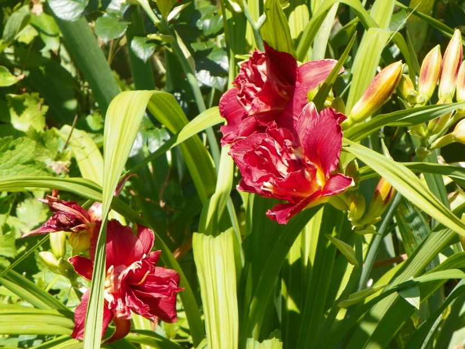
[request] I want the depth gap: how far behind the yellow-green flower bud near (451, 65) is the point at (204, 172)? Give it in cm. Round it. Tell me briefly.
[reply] Just about 14 cm.
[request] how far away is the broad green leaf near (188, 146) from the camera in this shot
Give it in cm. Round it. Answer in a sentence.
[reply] I'd say 91 cm.
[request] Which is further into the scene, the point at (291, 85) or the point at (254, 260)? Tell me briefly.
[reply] The point at (254, 260), I'd say.
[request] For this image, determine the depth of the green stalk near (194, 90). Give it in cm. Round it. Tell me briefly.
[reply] 96 cm or so.
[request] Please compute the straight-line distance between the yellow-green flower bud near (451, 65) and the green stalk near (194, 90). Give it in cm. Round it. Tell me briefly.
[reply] roughly 28 cm
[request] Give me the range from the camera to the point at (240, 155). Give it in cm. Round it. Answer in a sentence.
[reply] The depth is 76 cm.
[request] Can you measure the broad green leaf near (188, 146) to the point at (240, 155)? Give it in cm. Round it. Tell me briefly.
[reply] Estimated: 16 cm.
